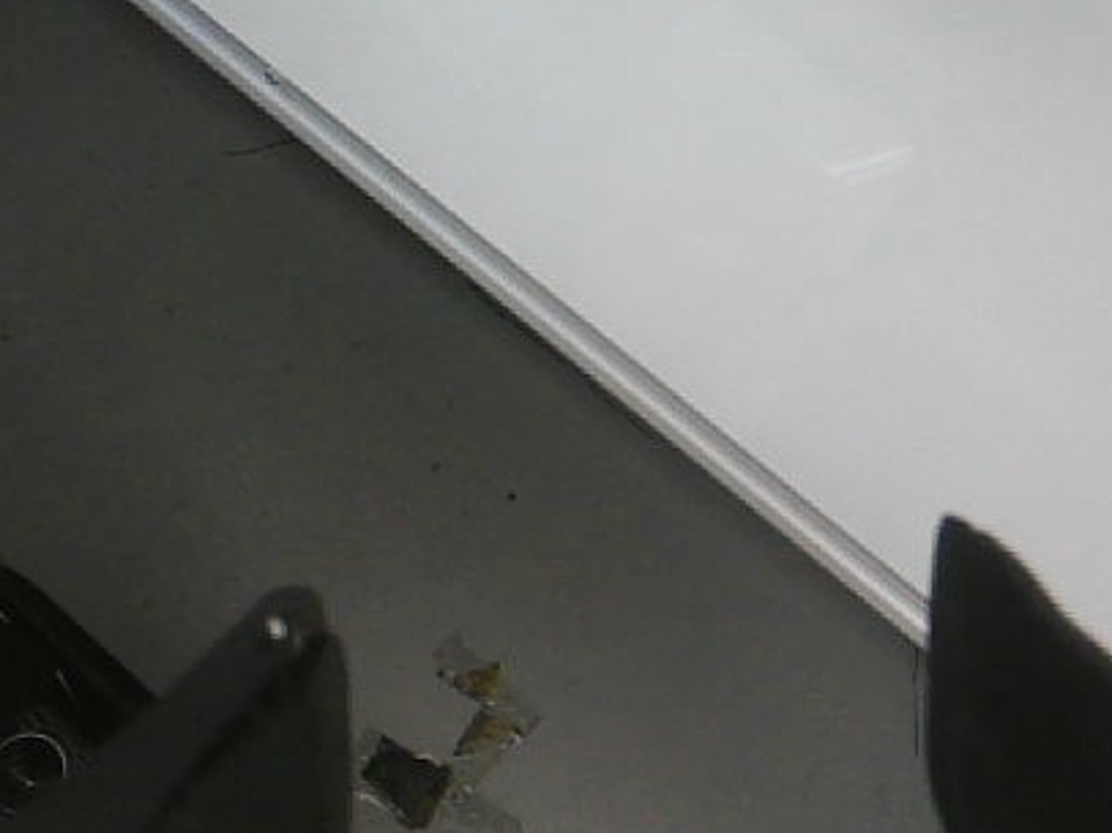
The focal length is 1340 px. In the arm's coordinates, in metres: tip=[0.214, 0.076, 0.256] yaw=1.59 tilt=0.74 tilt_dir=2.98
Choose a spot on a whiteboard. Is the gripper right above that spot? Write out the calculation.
Whiteboard: pixel (965, 83)
Spot straight below the gripper: (443, 818)
Error right in the picture ≈ 0.116 m
Error up in the picture ≈ 0.170 m
Picture right, in the arm's axes = (cos(yaw), sin(yaw)) = (cos(1.59), sin(1.59)) = (-0.019, 1.000)
Picture up, in the arm's axes = (-sin(yaw), cos(yaw)) = (-1.000, -0.019)
Move = error right × picture right + error up × picture up = 0.116 × (-0.019, 1.000) + 0.170 × (-1.000, -0.019) = (-0.172, 0.113) m
Goal = tip + move = (0.214, 0.076) + (-0.172, 0.113) = (0.042, 0.189) m
Distance to move = √((-0.172)² + 0.113²) = 0.206 m
Lined up (within 0.02 m)? 0.206 ≥ 0.02, so no
